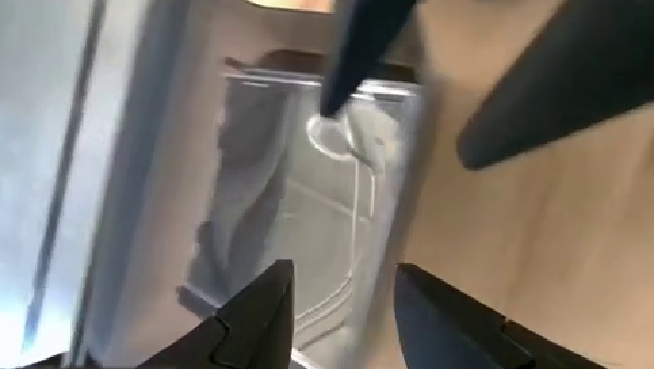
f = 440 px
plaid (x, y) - plaid not visible
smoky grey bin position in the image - <146, 164>
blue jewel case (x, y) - not in this picture
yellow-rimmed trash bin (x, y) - not in view
